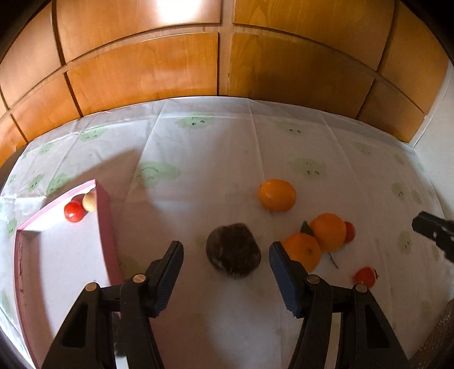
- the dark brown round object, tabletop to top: 0.030 meters
